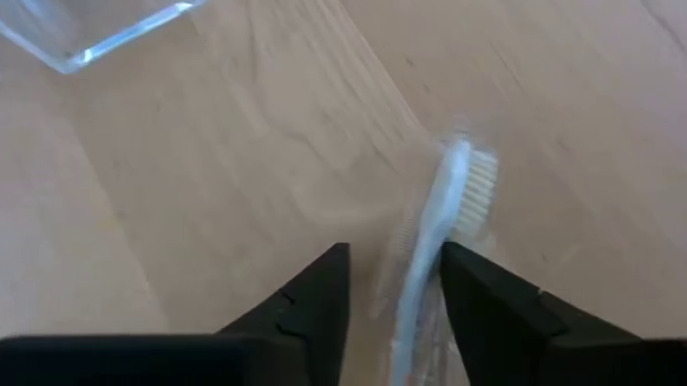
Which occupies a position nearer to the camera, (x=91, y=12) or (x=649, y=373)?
(x=649, y=373)

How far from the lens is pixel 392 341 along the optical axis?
106 mm

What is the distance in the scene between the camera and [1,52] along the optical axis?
0.122 metres

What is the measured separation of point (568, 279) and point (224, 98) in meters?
0.118

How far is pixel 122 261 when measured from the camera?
0.361 feet

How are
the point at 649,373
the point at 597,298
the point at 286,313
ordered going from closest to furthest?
the point at 649,373 < the point at 286,313 < the point at 597,298

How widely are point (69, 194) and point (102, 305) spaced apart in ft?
0.112

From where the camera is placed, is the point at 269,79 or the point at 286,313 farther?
the point at 269,79

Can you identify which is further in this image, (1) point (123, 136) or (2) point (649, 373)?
(1) point (123, 136)

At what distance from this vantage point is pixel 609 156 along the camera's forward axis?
0.116m

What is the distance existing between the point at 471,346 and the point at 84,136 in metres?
0.124

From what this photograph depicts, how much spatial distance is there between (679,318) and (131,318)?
158 mm

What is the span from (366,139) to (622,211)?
0.270 ft

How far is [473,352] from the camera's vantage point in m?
0.082

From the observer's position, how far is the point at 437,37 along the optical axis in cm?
12.4

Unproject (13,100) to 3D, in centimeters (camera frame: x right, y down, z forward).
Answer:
(-10.1, -2.8, 11.9)

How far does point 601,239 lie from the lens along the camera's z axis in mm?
111

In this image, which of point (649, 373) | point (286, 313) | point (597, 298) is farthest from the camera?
point (597, 298)

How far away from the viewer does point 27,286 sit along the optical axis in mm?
109

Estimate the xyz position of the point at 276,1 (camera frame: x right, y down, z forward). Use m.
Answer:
(-0.022, -0.064, 0.126)

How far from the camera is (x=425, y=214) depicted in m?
0.112

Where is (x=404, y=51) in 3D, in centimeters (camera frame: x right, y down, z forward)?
(2.0, -4.6, 12.3)

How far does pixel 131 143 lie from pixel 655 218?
16.2 cm
